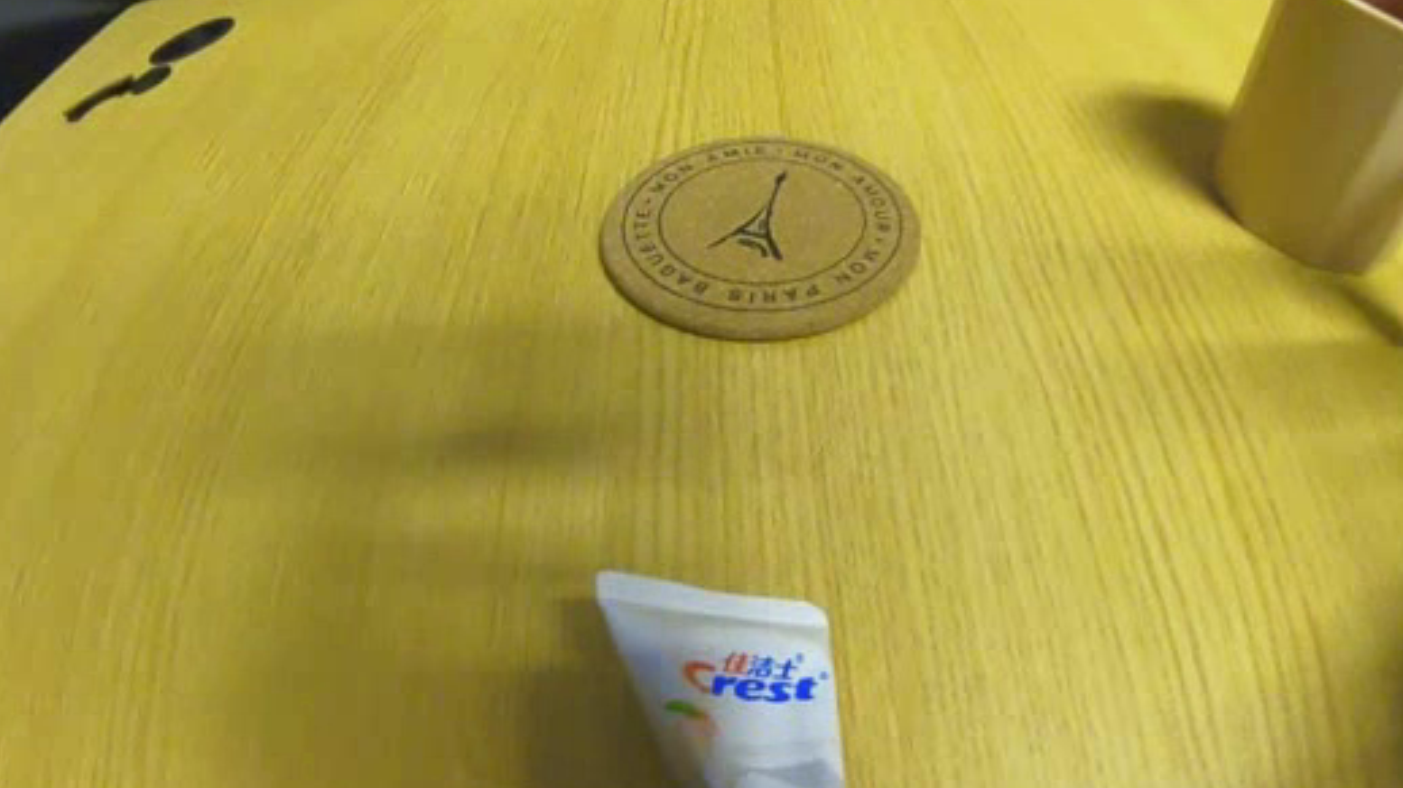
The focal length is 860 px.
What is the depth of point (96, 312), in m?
0.224
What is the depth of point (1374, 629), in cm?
17.5
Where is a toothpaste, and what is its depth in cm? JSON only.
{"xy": [724, 653], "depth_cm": 13.2}
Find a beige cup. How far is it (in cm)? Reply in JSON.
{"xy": [1388, 85], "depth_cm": 17.7}
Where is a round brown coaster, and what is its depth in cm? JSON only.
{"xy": [759, 234], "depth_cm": 24.1}
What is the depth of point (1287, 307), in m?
0.234
